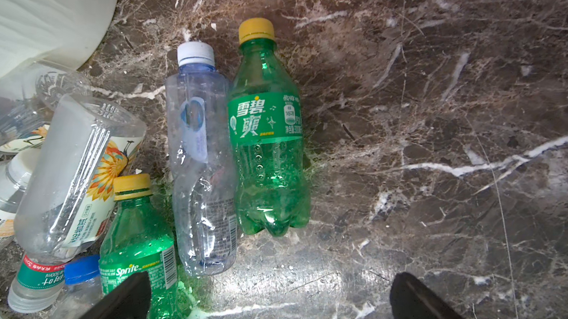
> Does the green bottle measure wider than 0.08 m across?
no
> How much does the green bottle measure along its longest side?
about 0.159 m
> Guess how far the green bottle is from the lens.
about 0.178 m
